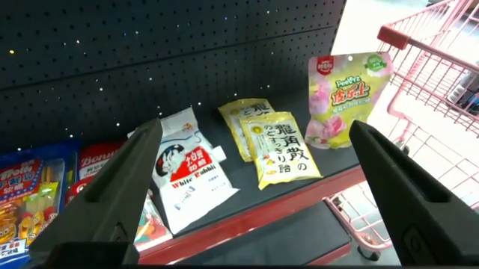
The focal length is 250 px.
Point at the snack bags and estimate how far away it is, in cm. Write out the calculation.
Location: (277, 146)
Endpoints: (251, 156), (304, 140)
Size in the image = sqrt((304 - 251)**2 + (156 - 140)**2) = 55 px
Physical size ~ 12.4 cm
Depth = focal length * physical size / size in the image = 250 * 12.4 / 55 = 56.4 cm
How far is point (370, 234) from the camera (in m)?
0.86
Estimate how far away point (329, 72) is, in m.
0.47
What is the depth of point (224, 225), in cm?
44.4
